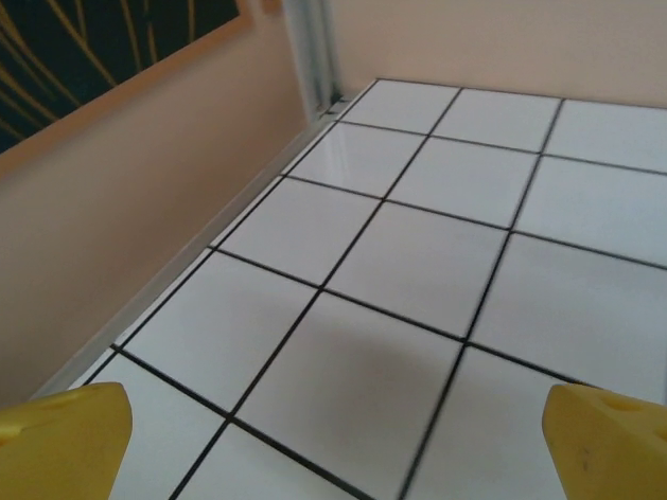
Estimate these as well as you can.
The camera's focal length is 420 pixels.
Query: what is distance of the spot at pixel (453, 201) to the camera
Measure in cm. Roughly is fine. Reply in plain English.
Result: The depth is 33 centimeters.
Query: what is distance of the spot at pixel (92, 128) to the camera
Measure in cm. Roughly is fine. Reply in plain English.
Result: The depth is 30 centimeters.
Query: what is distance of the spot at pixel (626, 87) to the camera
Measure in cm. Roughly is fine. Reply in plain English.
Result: The depth is 38 centimeters.
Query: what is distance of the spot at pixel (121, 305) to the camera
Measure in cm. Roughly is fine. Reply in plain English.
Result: The depth is 34 centimeters.
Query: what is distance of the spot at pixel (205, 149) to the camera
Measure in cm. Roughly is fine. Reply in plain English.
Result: The depth is 38 centimeters.
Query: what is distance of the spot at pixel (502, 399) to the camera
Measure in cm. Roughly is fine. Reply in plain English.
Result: The depth is 22 centimeters.
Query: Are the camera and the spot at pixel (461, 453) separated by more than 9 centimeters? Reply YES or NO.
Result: YES
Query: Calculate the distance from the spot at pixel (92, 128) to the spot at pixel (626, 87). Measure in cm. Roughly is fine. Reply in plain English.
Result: Around 45 centimeters, point to point.
